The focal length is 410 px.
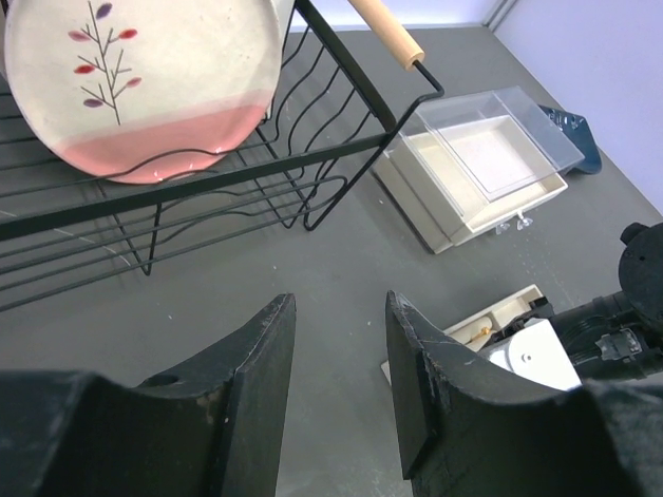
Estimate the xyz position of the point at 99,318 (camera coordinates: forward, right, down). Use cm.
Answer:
(31.5, -17.8, 5.3)

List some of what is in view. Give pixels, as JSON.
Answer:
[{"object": "rack", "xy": [341, 155]}]

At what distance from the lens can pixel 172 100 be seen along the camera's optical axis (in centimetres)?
35.0

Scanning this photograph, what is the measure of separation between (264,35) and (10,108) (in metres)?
0.236

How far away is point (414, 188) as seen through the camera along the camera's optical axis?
1.531 feet

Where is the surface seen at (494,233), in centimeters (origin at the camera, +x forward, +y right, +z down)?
(54.7, 21.8, -2.0)

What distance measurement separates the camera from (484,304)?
47.5 centimetres

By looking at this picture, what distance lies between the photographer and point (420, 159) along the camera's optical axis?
448 millimetres

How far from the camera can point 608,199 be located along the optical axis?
718 millimetres

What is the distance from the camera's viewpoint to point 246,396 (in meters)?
0.077

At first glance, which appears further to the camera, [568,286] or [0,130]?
[568,286]

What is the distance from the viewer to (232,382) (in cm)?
7.3

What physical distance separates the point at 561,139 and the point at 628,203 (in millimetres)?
320

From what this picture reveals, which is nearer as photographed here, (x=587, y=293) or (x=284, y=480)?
(x=284, y=480)

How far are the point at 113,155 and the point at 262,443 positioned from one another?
1.088ft

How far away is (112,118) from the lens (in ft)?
1.080
